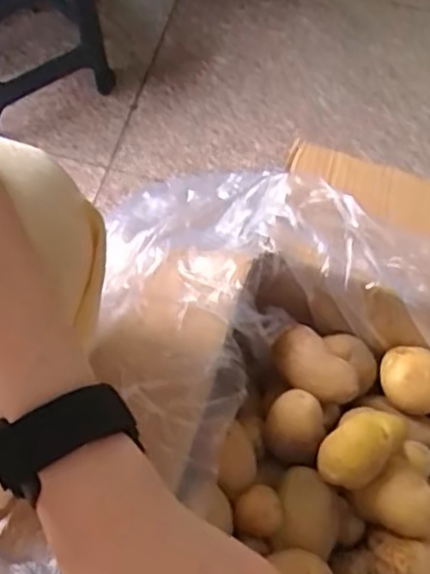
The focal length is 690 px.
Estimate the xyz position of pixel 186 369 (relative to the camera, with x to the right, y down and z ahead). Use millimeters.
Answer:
(-21, 60, 511)

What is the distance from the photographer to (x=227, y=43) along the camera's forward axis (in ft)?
3.991

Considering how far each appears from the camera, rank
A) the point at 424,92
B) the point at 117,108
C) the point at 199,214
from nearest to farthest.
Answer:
the point at 199,214
the point at 117,108
the point at 424,92

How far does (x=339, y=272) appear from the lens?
0.592 metres

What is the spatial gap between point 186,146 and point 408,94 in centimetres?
44.0

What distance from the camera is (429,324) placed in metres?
0.595

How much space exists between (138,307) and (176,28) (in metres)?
0.820

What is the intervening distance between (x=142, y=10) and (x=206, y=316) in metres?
0.904

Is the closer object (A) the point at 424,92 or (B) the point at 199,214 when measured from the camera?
(B) the point at 199,214

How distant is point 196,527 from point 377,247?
1.150 feet

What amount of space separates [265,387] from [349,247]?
14.8cm

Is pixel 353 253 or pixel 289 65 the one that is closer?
pixel 353 253

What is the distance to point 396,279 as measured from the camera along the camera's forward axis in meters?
0.587

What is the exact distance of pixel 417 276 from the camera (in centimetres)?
57.8

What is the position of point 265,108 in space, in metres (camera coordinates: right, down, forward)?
(0.084, -0.295, 1.126)

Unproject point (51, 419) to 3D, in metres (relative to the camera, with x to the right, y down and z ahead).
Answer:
(-0.068, 0.055, 0.285)

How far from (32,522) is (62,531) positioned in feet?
0.626

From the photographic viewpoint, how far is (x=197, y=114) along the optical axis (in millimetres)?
1099

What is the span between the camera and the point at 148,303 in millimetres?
529

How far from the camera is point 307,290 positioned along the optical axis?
60.2 cm

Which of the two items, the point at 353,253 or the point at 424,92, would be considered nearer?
the point at 353,253

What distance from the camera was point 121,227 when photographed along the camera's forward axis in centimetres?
60.3

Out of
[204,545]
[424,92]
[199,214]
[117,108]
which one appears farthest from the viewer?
[424,92]
